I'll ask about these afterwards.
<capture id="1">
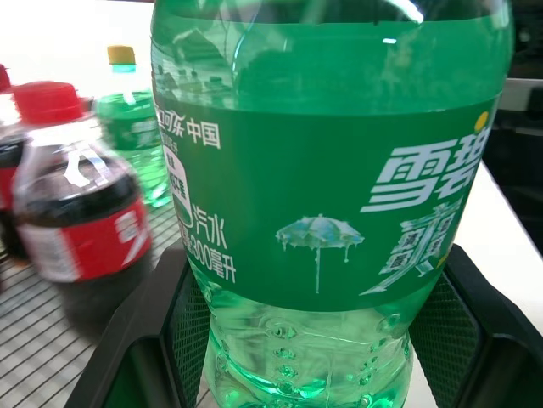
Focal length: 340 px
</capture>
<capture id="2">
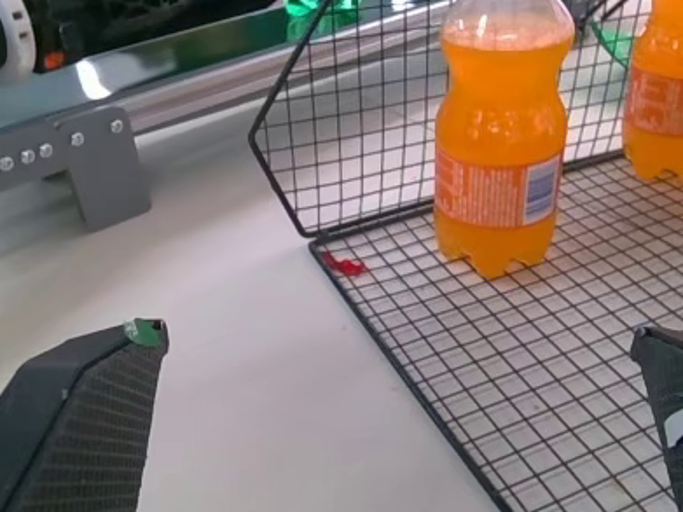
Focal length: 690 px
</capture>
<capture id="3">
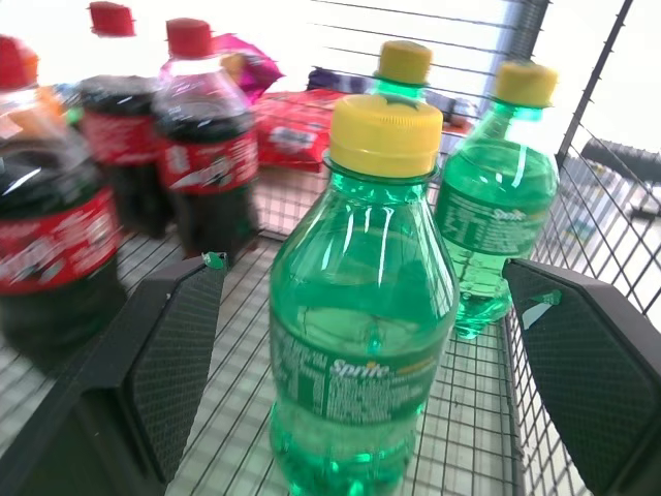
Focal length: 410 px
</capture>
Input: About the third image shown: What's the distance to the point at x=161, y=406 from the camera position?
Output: The depth of the point at x=161, y=406 is 0.066 m.
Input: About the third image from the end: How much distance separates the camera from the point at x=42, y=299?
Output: The distance from the camera to the point at x=42, y=299 is 0.247 m.
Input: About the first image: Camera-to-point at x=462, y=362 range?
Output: The range from the camera to the point at x=462, y=362 is 0.062 m.
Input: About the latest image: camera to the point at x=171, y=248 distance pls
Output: The camera sees the point at x=171, y=248 at a depth of 0.328 m.
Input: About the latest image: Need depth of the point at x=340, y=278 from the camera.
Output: From the lens, the point at x=340, y=278 is about 0.116 m away.
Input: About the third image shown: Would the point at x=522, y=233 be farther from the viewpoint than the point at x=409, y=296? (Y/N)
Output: Y
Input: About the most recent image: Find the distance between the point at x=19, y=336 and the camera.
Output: From where the picture was taken, the point at x=19, y=336 is about 0.189 m away.
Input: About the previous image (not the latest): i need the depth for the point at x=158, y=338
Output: The point at x=158, y=338 is at a depth of 0.097 m.
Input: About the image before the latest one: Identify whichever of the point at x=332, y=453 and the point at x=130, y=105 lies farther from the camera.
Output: Of the point at x=332, y=453 and the point at x=130, y=105, the one with the larger depth is the point at x=130, y=105.
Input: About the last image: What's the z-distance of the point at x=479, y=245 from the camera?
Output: The point at x=479, y=245 appears at a camera distance of 0.224 m.
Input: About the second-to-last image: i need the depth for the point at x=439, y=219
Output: The distance between the lens and the point at x=439, y=219 is 0.350 m.
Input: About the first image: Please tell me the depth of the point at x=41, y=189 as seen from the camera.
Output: From where the picture was taken, the point at x=41, y=189 is about 0.159 m away.
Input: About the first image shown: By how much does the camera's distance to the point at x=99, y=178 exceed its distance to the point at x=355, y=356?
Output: From the camera, the point at x=99, y=178 is more distant than the point at x=355, y=356 by 0.099 m.
